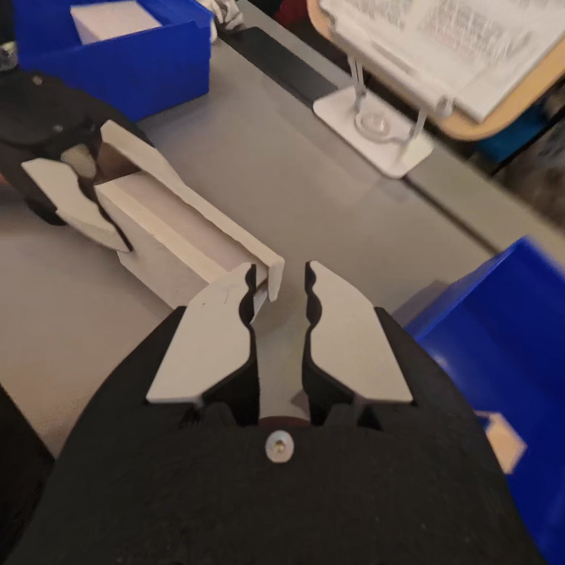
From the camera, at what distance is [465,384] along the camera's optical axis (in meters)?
0.30

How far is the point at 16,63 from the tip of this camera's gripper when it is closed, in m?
0.26

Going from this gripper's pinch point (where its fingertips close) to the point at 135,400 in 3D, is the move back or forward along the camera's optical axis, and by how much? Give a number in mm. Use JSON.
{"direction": "back", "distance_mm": 82}

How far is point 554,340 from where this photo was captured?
0.977 ft

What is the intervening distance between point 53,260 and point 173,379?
0.997 ft

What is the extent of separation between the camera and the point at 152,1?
0.38m

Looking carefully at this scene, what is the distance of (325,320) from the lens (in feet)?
0.28

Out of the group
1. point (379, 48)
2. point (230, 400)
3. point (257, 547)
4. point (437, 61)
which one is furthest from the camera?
point (379, 48)

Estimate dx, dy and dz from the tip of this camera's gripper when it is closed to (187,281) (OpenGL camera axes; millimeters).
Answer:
(-74, -9, -45)

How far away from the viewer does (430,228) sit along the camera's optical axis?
0.40 m

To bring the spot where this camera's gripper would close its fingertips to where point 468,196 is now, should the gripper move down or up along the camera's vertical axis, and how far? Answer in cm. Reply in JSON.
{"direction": "up", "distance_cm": 15.5}

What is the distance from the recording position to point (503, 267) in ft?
1.00

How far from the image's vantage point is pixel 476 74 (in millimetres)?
290

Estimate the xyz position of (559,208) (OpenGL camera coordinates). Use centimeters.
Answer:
(198.4, 52.8, -169.7)

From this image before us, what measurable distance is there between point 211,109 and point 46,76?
0.857 ft

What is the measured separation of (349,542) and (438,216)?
1.605ft

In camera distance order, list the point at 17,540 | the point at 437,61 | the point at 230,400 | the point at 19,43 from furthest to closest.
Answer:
the point at 19,43
the point at 437,61
the point at 17,540
the point at 230,400

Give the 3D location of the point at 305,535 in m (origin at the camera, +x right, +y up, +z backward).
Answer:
(0.004, -0.041, -0.039)

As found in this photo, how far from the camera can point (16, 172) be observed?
0.585 feet

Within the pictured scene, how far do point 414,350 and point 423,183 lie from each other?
478 mm

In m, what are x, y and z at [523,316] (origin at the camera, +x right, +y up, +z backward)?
(0.319, -0.044, -0.313)

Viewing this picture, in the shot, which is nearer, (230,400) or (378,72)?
(230,400)

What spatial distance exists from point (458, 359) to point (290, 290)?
241 millimetres

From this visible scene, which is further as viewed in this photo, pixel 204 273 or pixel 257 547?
pixel 204 273

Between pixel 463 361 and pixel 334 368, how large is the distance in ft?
1.12

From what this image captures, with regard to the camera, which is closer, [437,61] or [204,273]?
[204,273]

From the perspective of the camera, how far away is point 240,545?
3.8 centimetres
